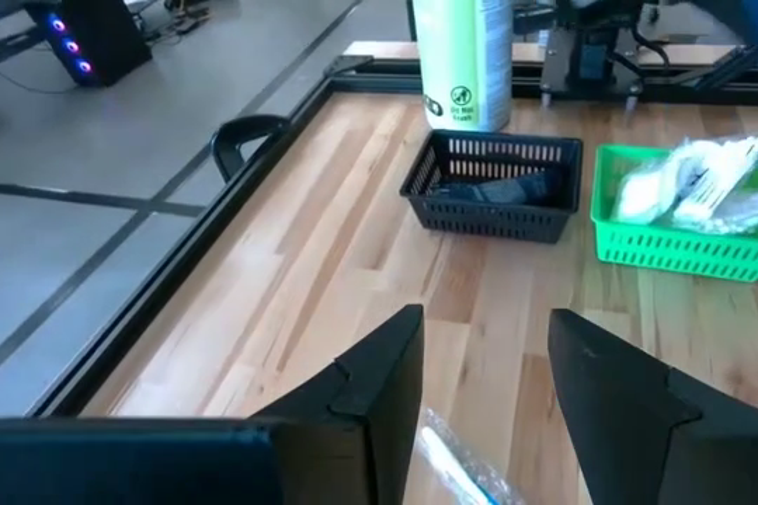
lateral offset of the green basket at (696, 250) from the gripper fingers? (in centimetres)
18.7 cm right

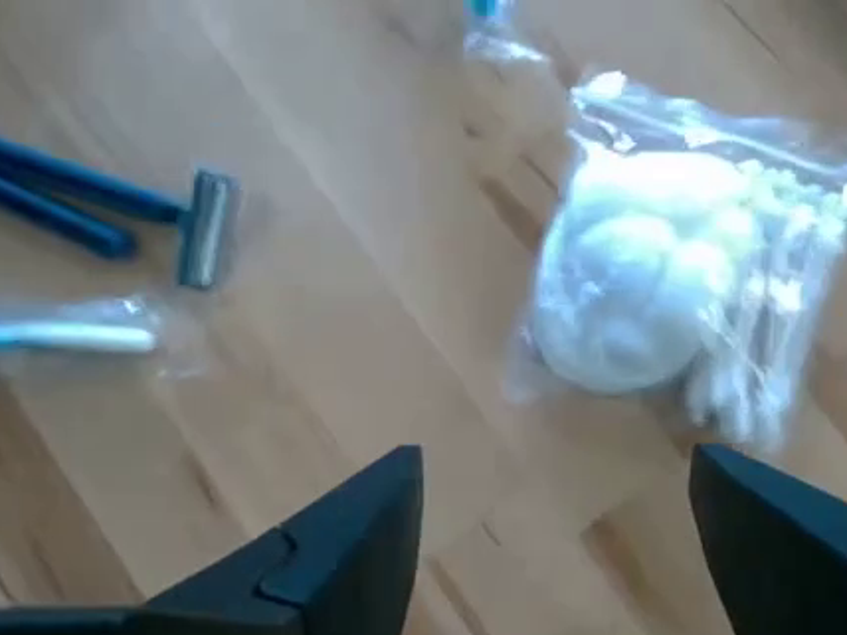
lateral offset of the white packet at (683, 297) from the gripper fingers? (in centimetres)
3.9 cm right

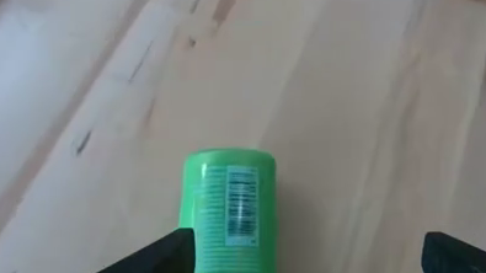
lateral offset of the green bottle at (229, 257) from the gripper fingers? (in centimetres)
2.6 cm left

